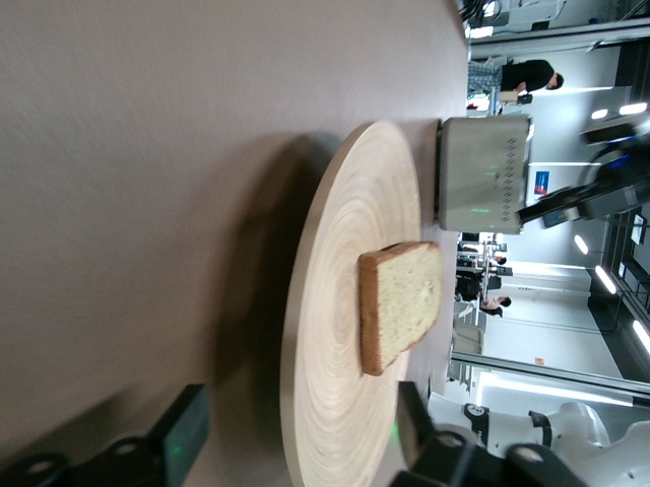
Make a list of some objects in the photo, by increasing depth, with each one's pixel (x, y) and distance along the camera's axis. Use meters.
1. round wooden board: [337, 419], 0.300 m
2. bread slice: [400, 284], 0.358 m

